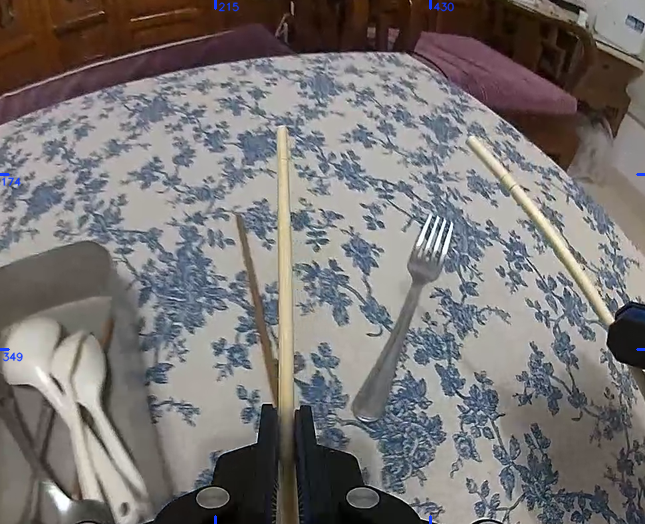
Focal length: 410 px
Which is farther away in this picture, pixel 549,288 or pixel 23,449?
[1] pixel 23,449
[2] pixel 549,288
2
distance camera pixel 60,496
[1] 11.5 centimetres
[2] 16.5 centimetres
2
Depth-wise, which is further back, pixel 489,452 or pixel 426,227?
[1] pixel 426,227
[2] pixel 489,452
1
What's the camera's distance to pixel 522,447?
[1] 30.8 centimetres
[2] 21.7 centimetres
2
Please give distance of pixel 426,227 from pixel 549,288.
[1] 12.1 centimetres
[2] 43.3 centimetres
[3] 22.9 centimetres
1
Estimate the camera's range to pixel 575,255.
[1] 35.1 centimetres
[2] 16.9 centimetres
1
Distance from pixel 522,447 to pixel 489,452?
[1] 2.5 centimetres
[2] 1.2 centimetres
1
